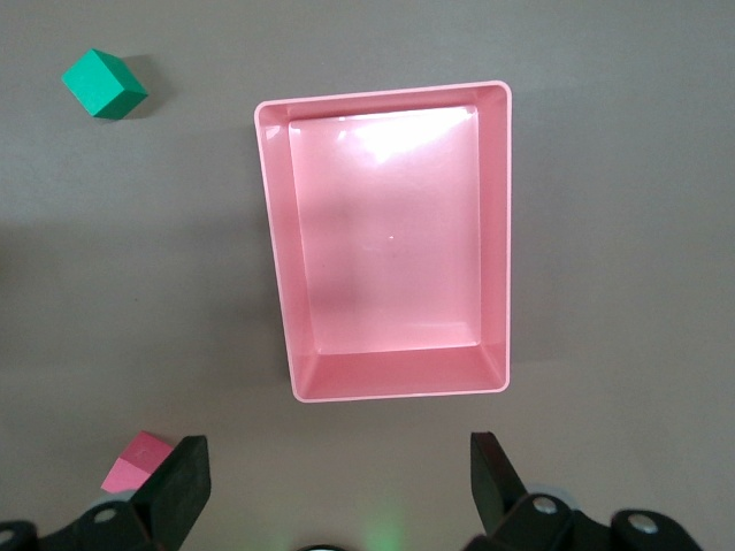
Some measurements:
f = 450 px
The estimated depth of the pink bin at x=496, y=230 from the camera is nineteen inches.
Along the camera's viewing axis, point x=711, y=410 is twenty-four inches out.
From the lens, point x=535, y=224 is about twenty-one inches away.
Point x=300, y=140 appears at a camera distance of twenty-one inches.
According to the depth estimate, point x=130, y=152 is twenty-one inches from the camera.
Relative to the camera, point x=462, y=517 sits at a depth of twenty-six inches.
